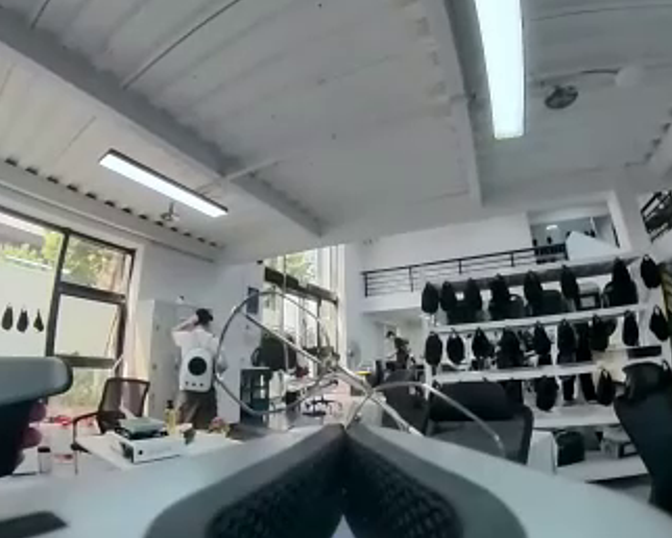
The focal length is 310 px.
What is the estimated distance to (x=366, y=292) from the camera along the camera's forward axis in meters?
7.606

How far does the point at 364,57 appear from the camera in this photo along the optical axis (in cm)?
172.7

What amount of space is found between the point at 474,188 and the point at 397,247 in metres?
4.641

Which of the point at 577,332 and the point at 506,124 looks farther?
the point at 577,332

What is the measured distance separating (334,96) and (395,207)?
182.5cm

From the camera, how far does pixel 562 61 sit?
1564 millimetres

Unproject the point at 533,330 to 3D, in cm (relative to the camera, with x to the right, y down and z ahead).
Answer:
(163.2, 50.8, 232.1)

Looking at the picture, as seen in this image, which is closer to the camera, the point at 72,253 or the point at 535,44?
the point at 535,44

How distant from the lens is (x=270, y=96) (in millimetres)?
2040

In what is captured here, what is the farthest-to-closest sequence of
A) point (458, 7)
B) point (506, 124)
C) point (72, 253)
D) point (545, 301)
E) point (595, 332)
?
point (72, 253), point (545, 301), point (595, 332), point (506, 124), point (458, 7)

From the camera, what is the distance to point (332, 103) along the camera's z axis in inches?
83.00

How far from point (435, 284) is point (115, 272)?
4.064 meters

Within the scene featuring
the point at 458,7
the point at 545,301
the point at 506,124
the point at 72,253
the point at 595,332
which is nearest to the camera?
the point at 458,7

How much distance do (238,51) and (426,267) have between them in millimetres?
6379

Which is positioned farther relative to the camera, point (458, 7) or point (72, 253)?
point (72, 253)

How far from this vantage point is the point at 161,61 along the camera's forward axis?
166.0 cm

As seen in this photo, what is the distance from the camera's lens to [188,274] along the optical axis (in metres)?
4.559

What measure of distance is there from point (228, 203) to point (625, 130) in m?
4.061

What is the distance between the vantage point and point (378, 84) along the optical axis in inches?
76.07

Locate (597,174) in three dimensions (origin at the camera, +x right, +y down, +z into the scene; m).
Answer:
(2.743, -1.022, 2.663)

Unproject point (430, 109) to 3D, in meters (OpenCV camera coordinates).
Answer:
(0.691, -1.183, 2.135)

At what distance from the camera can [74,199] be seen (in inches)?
118.64

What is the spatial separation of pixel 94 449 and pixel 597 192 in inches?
176.76
